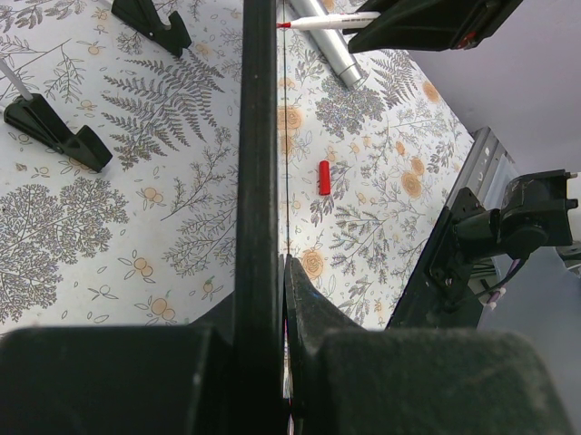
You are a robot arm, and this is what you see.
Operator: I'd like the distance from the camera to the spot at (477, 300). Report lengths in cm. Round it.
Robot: I'd estimate 50 cm.
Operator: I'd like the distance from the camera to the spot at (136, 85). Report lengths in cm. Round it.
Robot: I'd estimate 32 cm.
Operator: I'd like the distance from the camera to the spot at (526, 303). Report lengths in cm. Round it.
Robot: I'd estimate 57 cm.
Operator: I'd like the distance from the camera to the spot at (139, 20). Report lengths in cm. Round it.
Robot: I'd estimate 33 cm.
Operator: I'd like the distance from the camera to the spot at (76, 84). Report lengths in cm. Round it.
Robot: I'd estimate 29 cm.
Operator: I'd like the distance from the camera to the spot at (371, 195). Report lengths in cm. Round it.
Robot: I'd estimate 45 cm.
